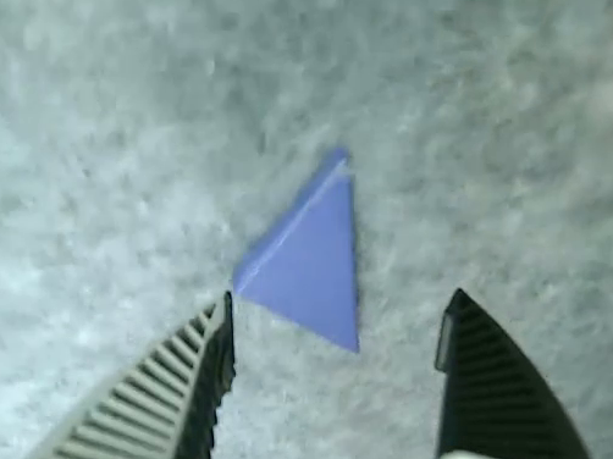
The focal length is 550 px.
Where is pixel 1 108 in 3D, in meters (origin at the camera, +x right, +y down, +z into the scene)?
(-0.071, -0.028, 0.128)

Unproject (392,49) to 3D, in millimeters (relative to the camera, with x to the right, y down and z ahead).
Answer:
(21, -43, 135)

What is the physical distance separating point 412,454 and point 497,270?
0.290 feet

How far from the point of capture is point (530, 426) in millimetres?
86

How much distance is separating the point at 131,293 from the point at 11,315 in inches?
1.37

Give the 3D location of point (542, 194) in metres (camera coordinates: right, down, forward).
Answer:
(0.068, -0.010, 0.163)

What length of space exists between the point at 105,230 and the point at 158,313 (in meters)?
0.031

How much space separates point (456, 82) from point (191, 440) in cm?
10.5

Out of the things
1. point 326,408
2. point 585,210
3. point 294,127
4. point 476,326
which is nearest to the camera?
point 476,326

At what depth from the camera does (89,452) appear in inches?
3.19

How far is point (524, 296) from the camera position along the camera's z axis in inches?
7.16

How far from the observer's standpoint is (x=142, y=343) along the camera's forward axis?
16.9 centimetres

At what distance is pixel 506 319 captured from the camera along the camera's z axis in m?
0.186

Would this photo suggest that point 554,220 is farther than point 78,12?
Yes

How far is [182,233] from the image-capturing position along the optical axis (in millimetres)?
152

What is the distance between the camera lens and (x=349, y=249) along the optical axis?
162 mm

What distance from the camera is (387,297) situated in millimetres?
174

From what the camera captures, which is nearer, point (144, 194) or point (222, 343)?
point (222, 343)

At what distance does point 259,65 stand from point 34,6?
50mm

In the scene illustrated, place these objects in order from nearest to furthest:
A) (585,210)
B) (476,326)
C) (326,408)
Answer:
1. (476,326)
2. (585,210)
3. (326,408)

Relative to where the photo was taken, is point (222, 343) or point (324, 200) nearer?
point (222, 343)

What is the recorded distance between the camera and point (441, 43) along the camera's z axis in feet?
0.447
